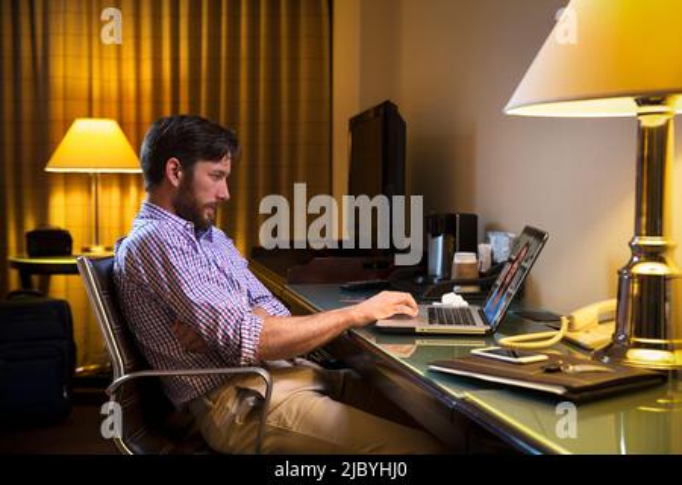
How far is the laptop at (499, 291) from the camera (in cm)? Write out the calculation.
Edges: (388, 331), (544, 231)
True span across the view ≈ 41.7 cm
Apparent span = √((544 - 388)² + (331 - 231)²) = 185 px
Focal length ≈ 760 px
Depth = focal length × true span / apparent span = 760 × 41.7 / 185 = 171.3 cm
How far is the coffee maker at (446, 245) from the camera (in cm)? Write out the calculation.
Edges: (449, 212), (449, 279)
True span across the view ≈ 21.9 cm
Apparent span = 279 - 212 = 67 px
Depth = focal length × true span / apparent span = 760 × 21.9 / 67 = 248.4 cm
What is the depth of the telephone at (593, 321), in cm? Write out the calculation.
Edges: (593, 302), (593, 350)
True span across the view ≈ 10.1 cm
Apparent span = 350 - 302 = 48 px
Depth = focal length × true span / apparent span = 760 × 10.1 / 48 = 159.9 cm
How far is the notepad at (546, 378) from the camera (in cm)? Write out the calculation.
Edges: (434, 361), (642, 387)
True span across the view ≈ 32.7 cm
Apparent span = √((642 - 434)² + (387 - 361)²) = 210 px
Depth = focal length × true span / apparent span = 760 × 32.7 / 210 = 118.3 cm
